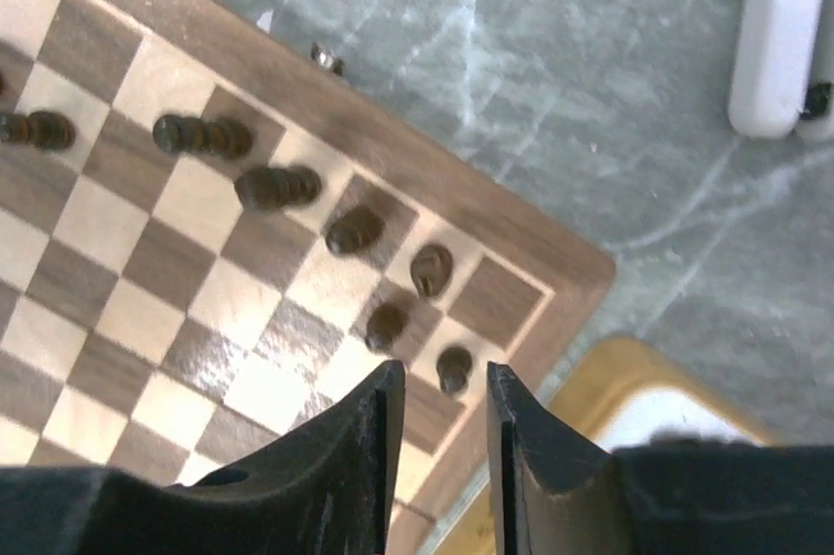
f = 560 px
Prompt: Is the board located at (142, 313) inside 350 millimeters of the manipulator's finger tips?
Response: Yes.

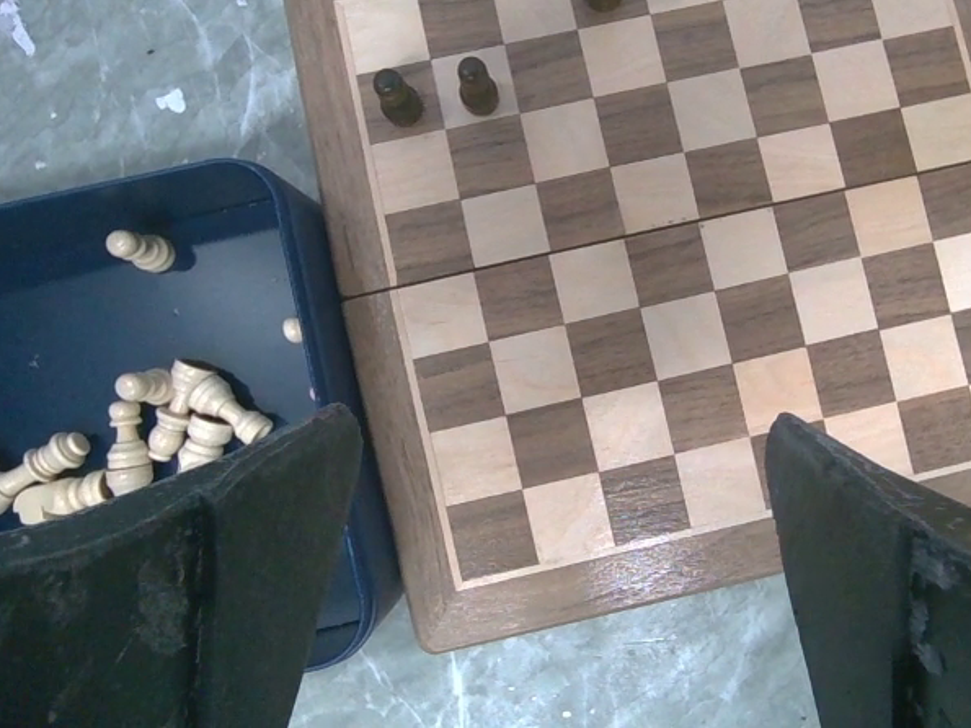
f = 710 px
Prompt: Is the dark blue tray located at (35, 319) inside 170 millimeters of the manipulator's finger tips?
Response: No.

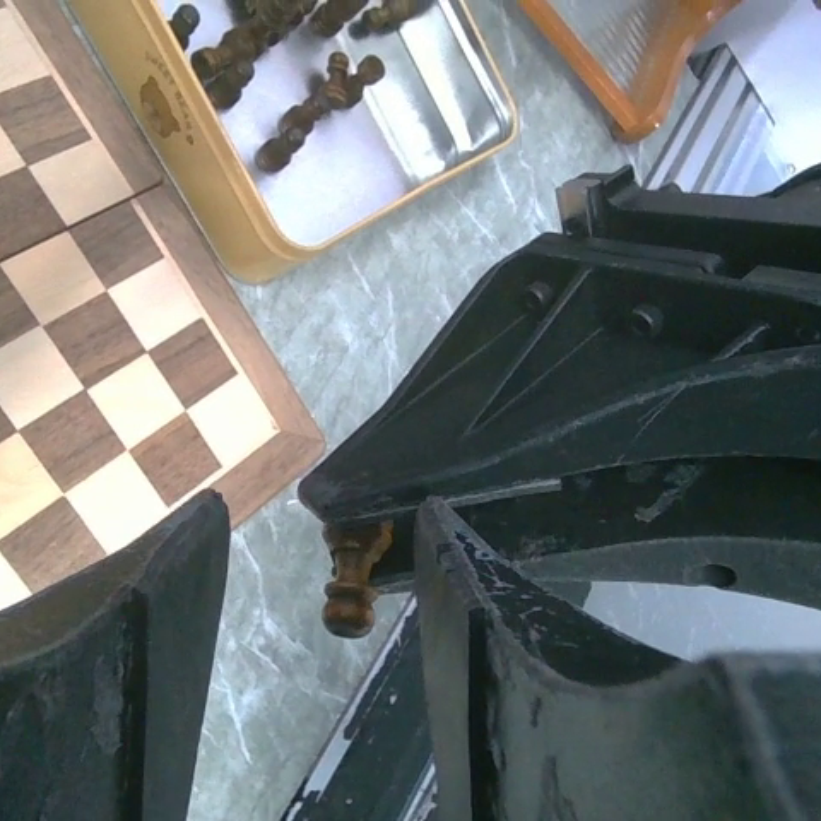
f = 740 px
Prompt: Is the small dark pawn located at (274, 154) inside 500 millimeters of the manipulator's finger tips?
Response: Yes.

